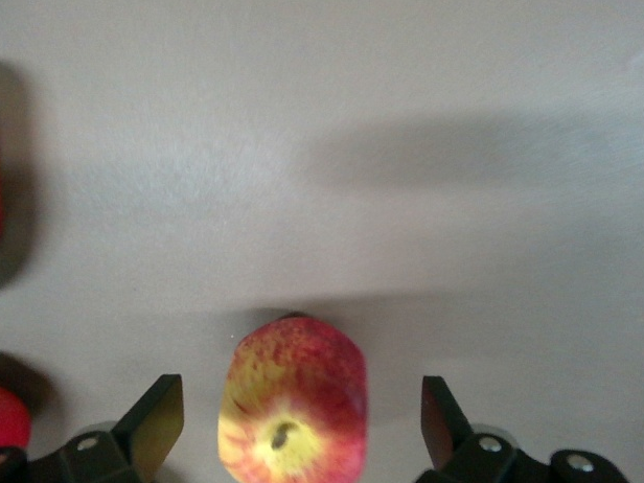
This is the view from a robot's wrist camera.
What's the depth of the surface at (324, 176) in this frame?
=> 7.6 inches
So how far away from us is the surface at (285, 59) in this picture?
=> 7.3 inches
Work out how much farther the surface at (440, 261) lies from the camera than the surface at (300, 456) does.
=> 1.9 inches
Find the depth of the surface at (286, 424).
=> 5.8 inches
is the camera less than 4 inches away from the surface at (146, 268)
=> no
